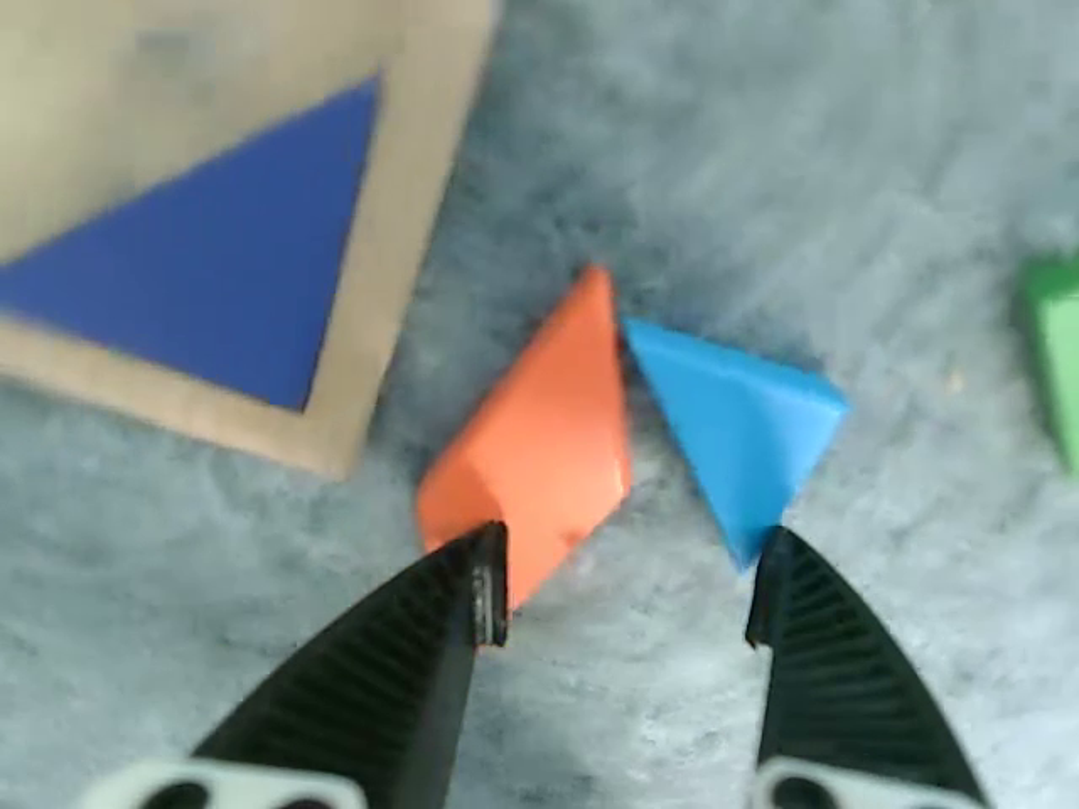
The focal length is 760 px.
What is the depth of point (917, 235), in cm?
10.4
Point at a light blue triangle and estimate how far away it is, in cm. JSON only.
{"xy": [740, 420], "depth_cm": 10.9}
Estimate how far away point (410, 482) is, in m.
0.127
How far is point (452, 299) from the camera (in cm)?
11.1
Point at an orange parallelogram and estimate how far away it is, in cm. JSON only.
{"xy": [536, 449], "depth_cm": 11.3}
